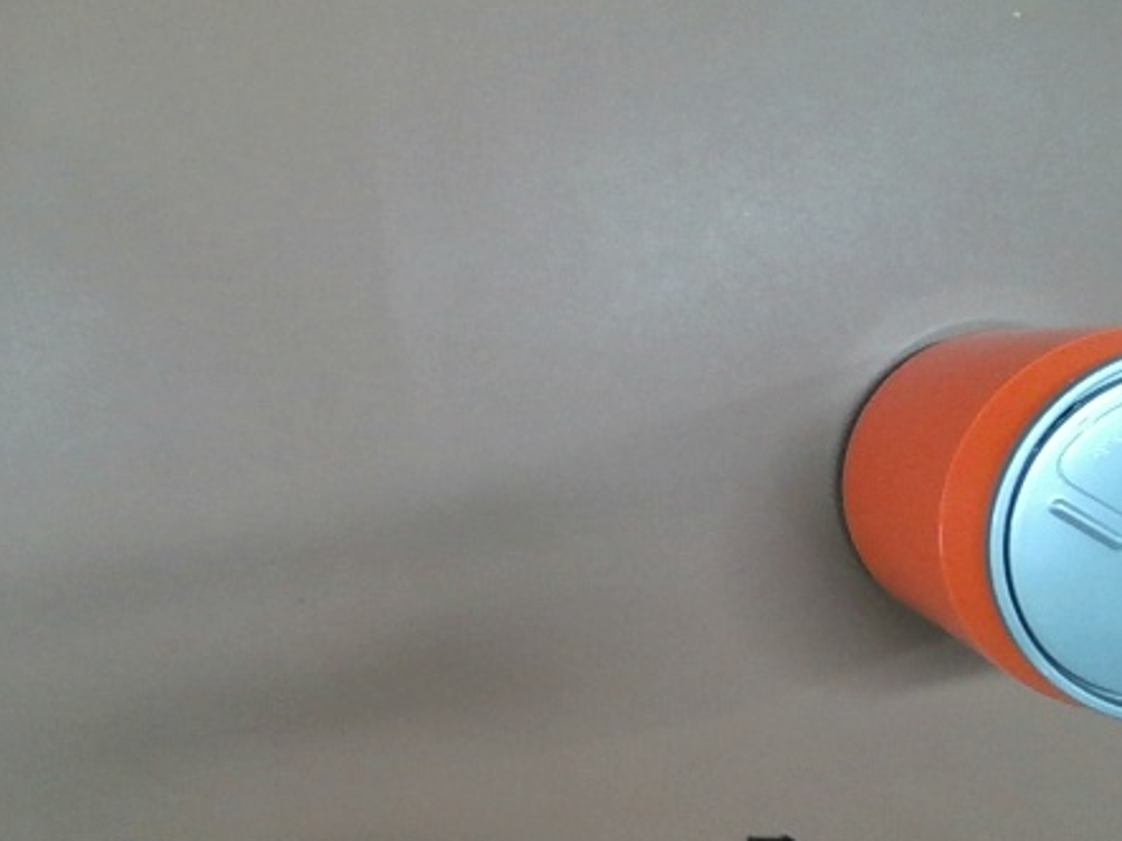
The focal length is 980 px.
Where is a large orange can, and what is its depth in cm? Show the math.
Location: (1092, 500)
Opposite edges: (1084, 330), (1084, 702)
Span in the image = 702 - 330 = 372 px
Real span: about 16.5 cm
Depth = focal length * real span / span in the image = 980 * 16.5 / 372 = 43.5 cm
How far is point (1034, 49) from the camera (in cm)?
56.8
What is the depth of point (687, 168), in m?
0.589
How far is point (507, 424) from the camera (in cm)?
61.8
